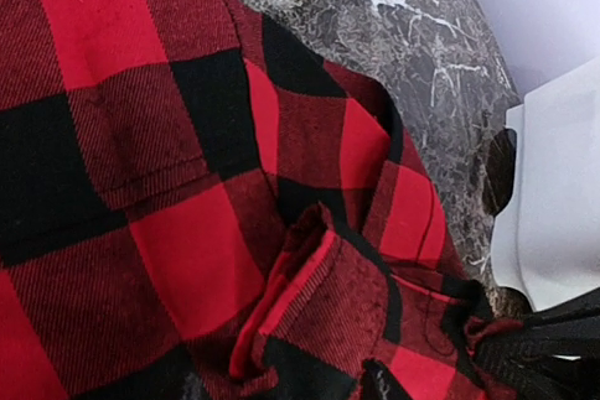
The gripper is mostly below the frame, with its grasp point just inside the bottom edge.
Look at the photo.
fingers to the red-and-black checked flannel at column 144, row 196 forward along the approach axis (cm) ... 4.0
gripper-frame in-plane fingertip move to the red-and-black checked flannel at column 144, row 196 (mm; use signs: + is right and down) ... -39, -29
